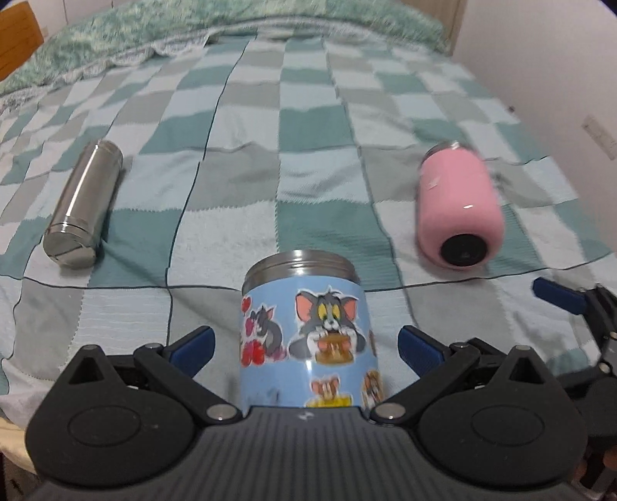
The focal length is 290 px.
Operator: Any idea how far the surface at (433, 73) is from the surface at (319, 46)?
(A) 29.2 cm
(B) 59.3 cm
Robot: A
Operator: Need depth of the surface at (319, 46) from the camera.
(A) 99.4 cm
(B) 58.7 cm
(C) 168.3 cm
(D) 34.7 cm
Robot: B
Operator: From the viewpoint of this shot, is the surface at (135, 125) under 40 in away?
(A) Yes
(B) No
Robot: A
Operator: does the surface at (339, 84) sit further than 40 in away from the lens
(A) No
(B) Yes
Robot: A
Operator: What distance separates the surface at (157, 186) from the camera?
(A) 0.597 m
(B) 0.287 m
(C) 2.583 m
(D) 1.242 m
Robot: B
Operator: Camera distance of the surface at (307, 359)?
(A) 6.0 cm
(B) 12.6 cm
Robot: B
